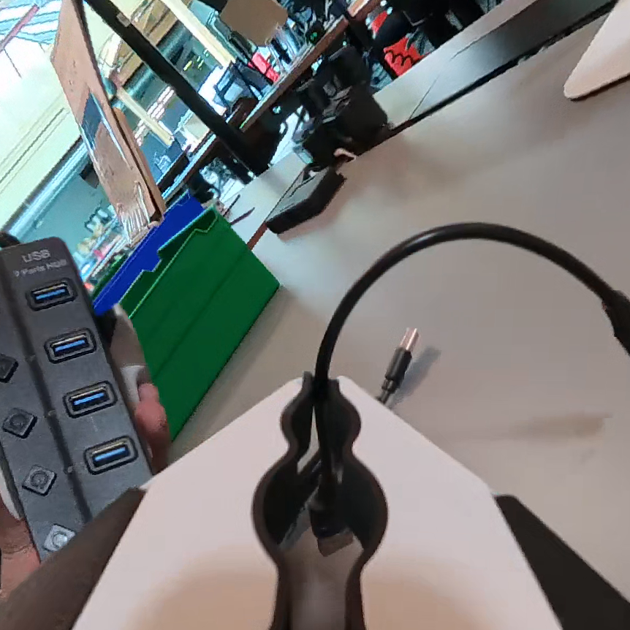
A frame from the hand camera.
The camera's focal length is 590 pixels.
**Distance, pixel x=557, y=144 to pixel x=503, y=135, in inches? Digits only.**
3

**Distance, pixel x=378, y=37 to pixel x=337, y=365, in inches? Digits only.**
115

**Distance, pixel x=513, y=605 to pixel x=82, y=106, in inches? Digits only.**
59

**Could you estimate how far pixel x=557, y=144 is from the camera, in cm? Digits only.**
38

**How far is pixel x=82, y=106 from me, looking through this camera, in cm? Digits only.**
140

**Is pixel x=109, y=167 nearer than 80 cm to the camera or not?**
no

